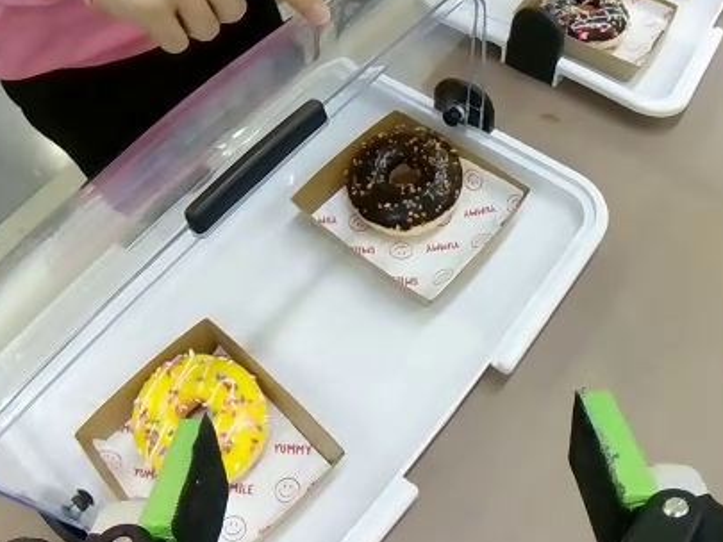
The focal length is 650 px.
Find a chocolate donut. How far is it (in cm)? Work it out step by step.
Position in the image: (404, 175)
Opposite edges: (347, 180), (461, 180)
Apparent size = 461 − 347 = 114 px
True size ≈ 9.0 cm
Distance = focal length × true size / apparent size = 650 × 9.0 / 114 = 51.3 cm
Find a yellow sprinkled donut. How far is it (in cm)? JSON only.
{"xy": [186, 382], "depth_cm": 41.5}
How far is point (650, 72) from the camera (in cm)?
60.8
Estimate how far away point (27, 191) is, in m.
1.730
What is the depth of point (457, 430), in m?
0.428
